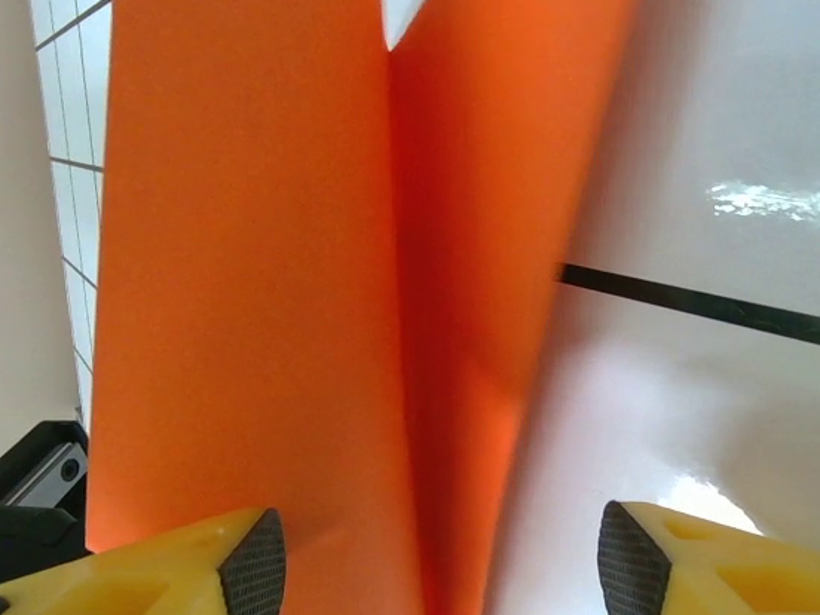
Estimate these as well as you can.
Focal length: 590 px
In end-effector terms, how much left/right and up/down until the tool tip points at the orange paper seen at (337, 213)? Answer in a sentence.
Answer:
To aim the arm at the orange paper seen at (337, 213), jog it 1.9 cm left and 4.2 cm up.
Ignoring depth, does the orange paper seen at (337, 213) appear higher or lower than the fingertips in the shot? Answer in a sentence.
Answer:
The orange paper seen at (337, 213) is higher in the shot.
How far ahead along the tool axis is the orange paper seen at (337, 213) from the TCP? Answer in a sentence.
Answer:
The axial distance from the jaws to the orange paper seen at (337, 213) is 3.7 cm.
